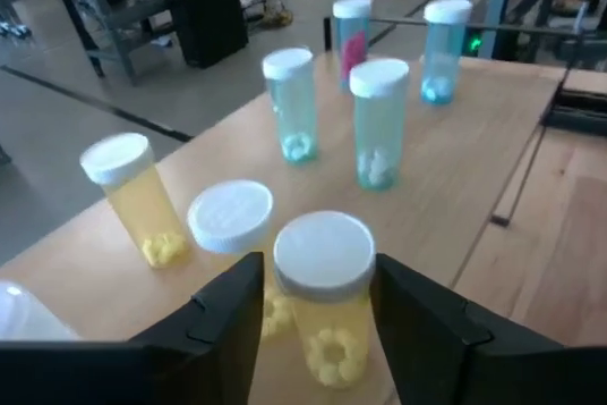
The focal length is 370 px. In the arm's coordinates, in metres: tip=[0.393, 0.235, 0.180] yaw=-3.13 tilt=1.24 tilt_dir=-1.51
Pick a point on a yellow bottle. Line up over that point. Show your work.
Yellow bottle: at (324, 242)
Spot straight below the gripper: (323, 271)
Offset right in the picture ≈ 0.001 m
Offset up in the picture ≈ -0.005 m, ignoring height (the point only appears above the landing spot because of the viewpoint)
Picture right, in the arm's axes = (cos(yaw), sin(yaw)) = (cos(-3.13), sin(-3.13)) = (-1.000, -0.012)
Picture up, in the arm's axes = (-sin(yaw), cos(yaw)) = (0.012, -1.000)
Move = offset right · picture right + offset up · picture up = 0.001 · (-1.000, -0.012) + (-0.005) · (0.012, -1.000) = (-0.001, 0.005) m
Goal = tip + move = (0.393, 0.235) + (-0.001, 0.005) = (0.392, 0.240) m
Length of the move = √((-0.001)² + 0.005²) = 0.005 m
Lined up already (within 0.02 m)? 0.005 < 0.02, so yes
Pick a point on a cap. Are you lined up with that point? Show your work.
Cap: at (231, 209)
Spot straight below the gripper: (323, 271)
Offset right in the picture ≈ -0.026 m
Offset up in the picture ≈ 0.013 m
Picture right, in the arm's axes = (cos(yaw), sin(yaw)) = (cos(-3.13), sin(-3.13)) = (-1.000, -0.012)
Picture up, in the arm's axes = (-sin(yaw), cos(yaw)) = (0.012, -1.000)
Move = offset right · picture right + offset up · picture up = -0.026 · (-1.000, -0.012) + 0.013 · (0.012, -1.000) = (0.026, -0.013) m
Goal = tip + move = (0.393, 0.235) + (0.026, -0.013) = (0.419, 0.222) m
Length of the move = √(0.026² + (-0.013)²) = 0.029 m
Lined up (within 0.02 m)? 0.029 ≥ 0.02, so no
